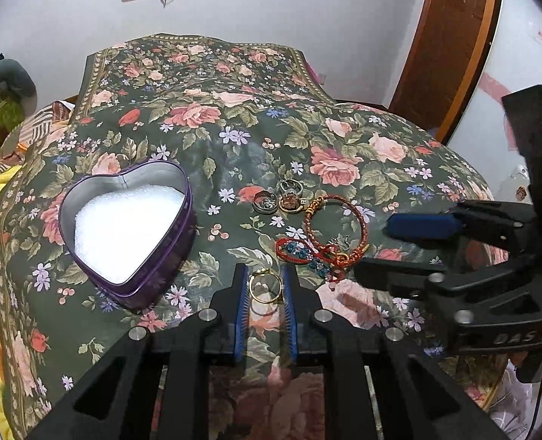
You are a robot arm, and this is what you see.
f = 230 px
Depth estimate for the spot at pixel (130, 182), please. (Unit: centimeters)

~15.1 centimeters

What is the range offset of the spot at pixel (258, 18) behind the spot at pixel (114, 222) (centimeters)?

~92.4 centimeters

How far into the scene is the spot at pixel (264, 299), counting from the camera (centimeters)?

~13.8 centimeters

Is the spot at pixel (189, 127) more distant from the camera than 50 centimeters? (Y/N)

N

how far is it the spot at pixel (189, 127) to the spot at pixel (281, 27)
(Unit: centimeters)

~152.0 centimeters

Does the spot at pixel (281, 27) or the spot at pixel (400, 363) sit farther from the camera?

the spot at pixel (281, 27)

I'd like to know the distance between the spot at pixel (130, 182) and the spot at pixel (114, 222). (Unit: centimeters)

~3.8 centimeters

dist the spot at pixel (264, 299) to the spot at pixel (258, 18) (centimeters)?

~160.9 centimeters

